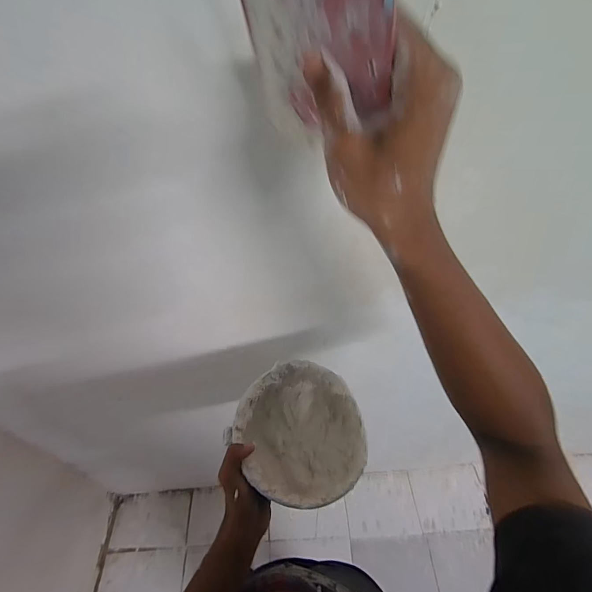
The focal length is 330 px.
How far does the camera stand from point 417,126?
0.546 feet

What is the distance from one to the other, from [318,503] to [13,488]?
799mm

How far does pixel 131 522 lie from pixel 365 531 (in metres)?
0.86

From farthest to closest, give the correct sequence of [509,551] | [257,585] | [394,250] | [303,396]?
[303,396] → [257,585] → [509,551] → [394,250]

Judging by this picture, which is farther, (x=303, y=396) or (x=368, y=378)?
(x=368, y=378)

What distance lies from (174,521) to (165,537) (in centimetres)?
5.3

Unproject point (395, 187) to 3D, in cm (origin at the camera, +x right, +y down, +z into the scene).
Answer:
(5.6, -6.1, 18.3)

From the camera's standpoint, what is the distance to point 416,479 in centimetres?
133.3

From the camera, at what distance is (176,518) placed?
1242mm

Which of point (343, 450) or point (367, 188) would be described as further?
point (343, 450)

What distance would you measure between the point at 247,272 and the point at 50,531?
3.086 feet

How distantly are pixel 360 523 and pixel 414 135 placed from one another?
146.3cm

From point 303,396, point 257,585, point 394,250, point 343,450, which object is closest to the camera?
point 394,250

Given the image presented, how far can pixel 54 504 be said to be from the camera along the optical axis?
2.902 ft

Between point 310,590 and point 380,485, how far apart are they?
1.17m

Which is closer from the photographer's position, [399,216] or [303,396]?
[399,216]

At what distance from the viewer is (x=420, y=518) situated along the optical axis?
4.169 ft

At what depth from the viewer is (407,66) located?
15.8 cm

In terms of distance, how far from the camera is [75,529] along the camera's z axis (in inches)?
37.50

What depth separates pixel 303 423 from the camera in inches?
20.99

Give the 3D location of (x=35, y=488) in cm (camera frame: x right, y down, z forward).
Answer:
(-64.5, 47.7, 83.3)

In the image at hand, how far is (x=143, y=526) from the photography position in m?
1.22

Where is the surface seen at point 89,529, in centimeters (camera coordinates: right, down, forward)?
(-62.3, 70.9, 101.7)
